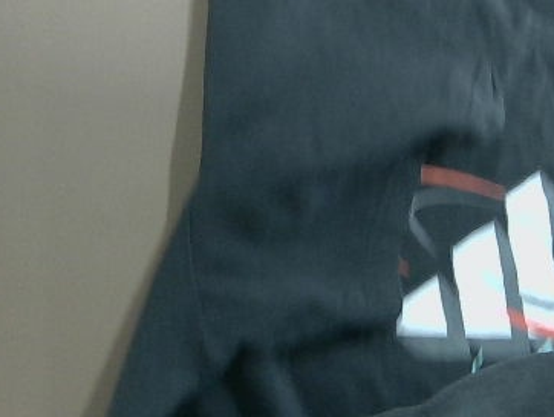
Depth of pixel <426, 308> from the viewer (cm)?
40.8 cm

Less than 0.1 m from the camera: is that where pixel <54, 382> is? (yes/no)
no

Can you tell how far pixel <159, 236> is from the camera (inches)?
13.2 in

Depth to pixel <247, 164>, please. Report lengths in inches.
13.7 in

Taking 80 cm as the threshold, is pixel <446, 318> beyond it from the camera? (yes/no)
no

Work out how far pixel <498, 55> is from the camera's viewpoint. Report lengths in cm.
41.4 cm

